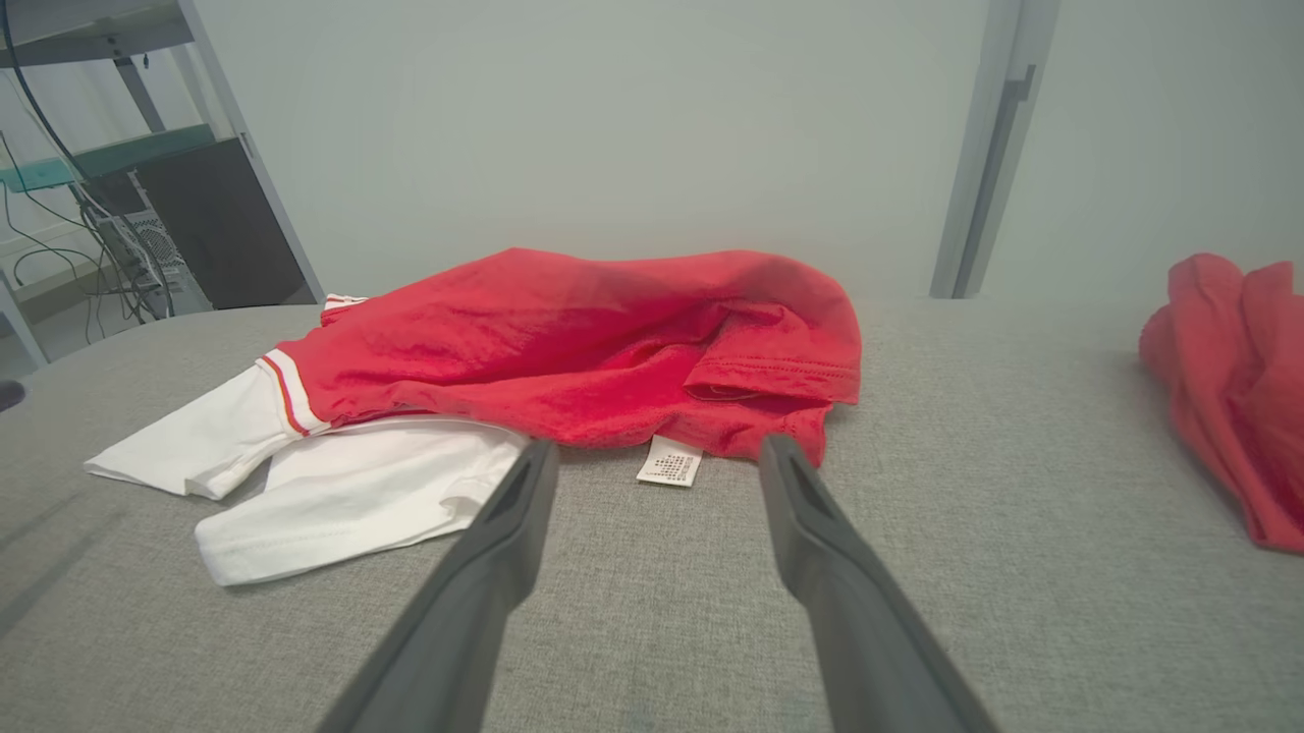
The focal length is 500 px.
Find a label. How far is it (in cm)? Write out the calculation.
Pixel: (672, 461)
Endpoints: (648, 457), (695, 474)
Span in the image = sqrt((695 - 648)^2 + (474 - 457)^2) = 50 px
Real span ≈ 2.4 cm
Distance from the camera = focal length * real span / span in the image = 500 * 2.4 / 50 = 24.0 cm
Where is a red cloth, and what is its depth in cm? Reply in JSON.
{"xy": [695, 349], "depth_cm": 28.2}
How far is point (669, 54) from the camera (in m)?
0.566
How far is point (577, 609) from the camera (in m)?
0.182
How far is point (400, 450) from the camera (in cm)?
24.9
